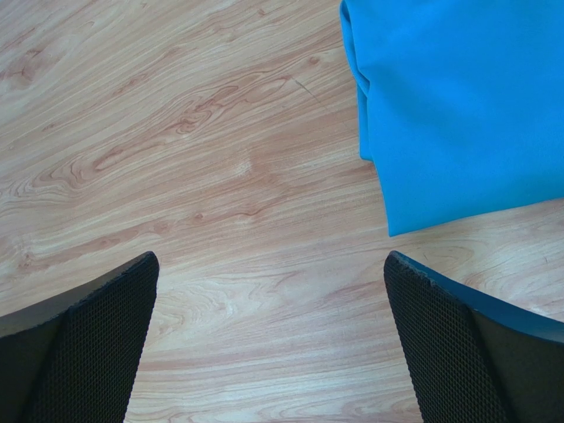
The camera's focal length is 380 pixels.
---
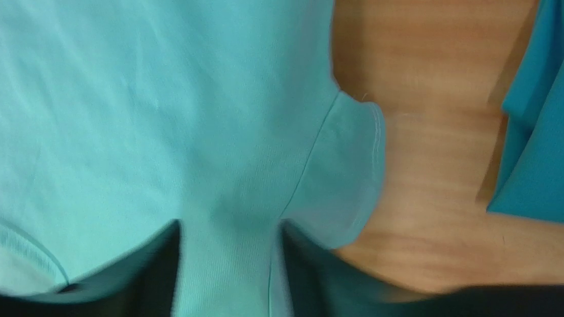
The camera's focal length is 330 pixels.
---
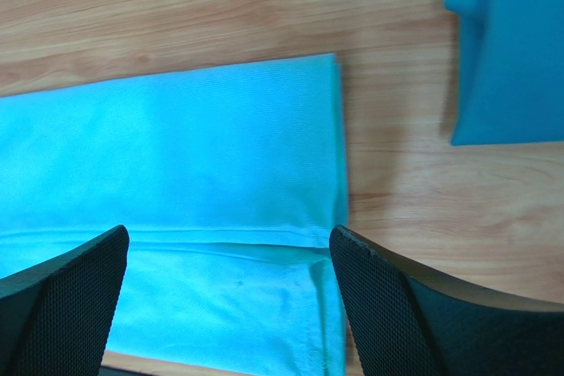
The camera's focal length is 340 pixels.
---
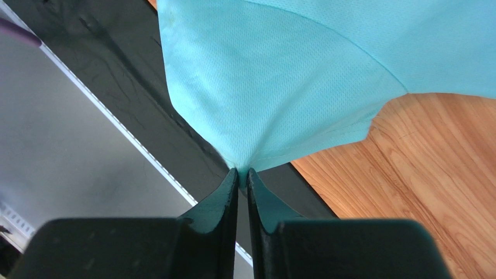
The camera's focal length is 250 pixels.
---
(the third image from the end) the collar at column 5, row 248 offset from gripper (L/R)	0.267 meters left
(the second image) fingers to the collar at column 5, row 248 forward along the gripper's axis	0.098 meters
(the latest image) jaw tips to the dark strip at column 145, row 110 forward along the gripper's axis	0.101 meters
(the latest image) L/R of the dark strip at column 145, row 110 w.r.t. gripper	left
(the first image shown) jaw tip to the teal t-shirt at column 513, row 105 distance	0.185 meters
